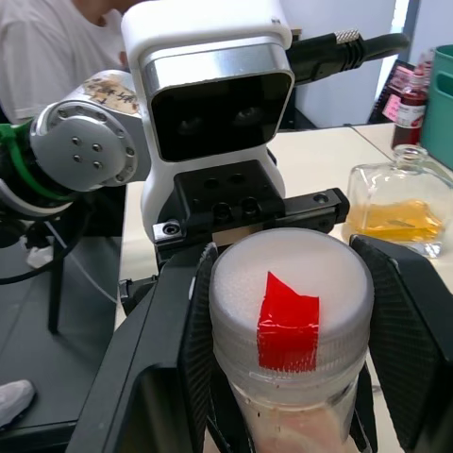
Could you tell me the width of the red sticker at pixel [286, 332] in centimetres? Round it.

1

